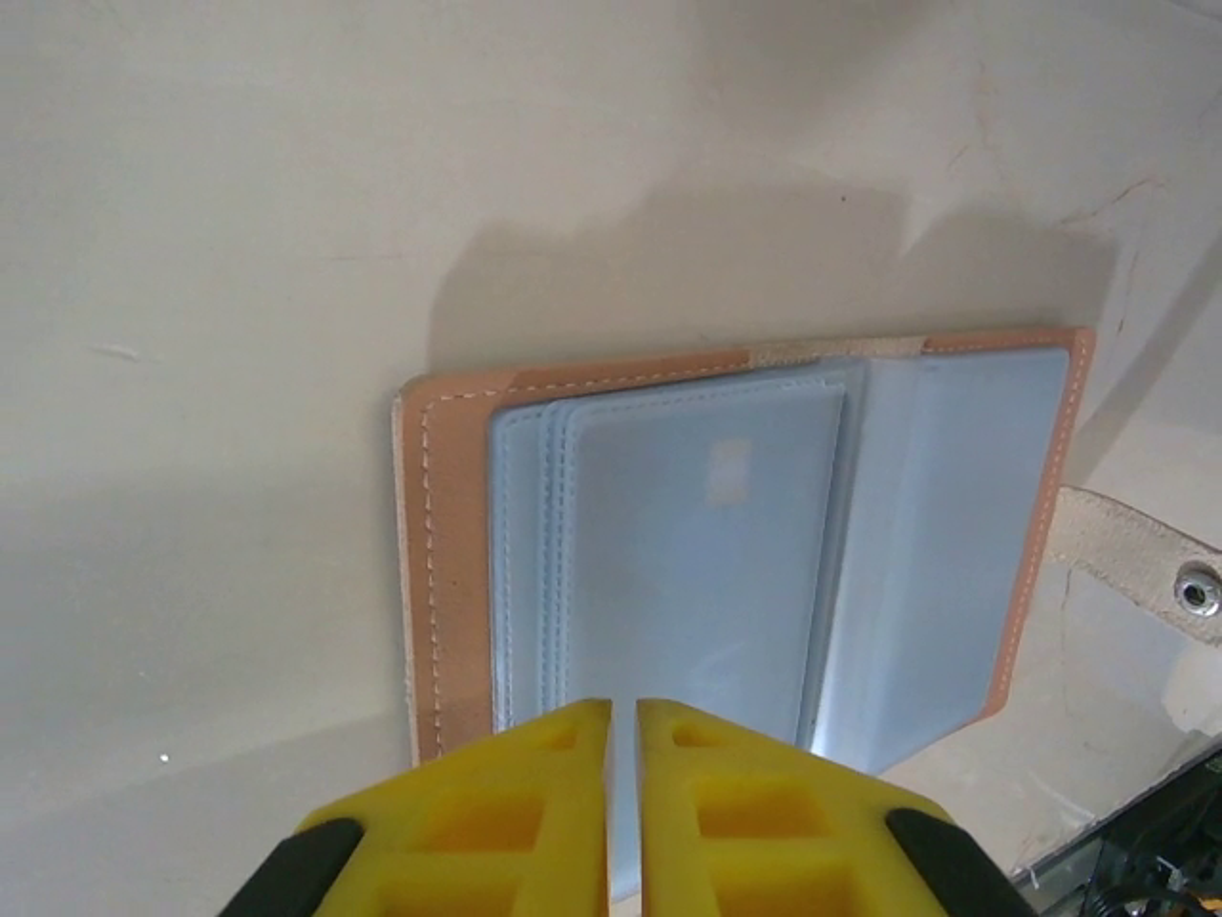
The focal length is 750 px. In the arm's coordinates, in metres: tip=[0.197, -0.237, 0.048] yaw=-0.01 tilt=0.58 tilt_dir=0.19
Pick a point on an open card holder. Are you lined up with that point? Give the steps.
Open card holder: pixel (459, 554)
Where the gripper would land: (541, 651)
Error right in the image ≈ -0.010 m
Error up in the image ≈ 0.017 m
Image right, in the arm's axes = (cos(yaw), sin(yaw)) = (cos(-0.01), sin(-0.01)) = (1.000, -0.010)
Image up, in the arm's axes = (-sin(yaw), cos(yaw)) = (0.010, 1.000)
Move = error right * image right + error up * image up = -0.010 * (1.000, -0.010) + 0.017 * (0.010, 1.000) = (-0.010, 0.017) m
Target = tip + move = (0.197, -0.237) + (-0.010, 0.017) = (0.187, -0.220) m
Length of the move = sqrt((-0.010)^2 + 0.017^2) = 0.01972 m
Lined up (within 0.02 m)? 0.01972 < 0.02, so yes
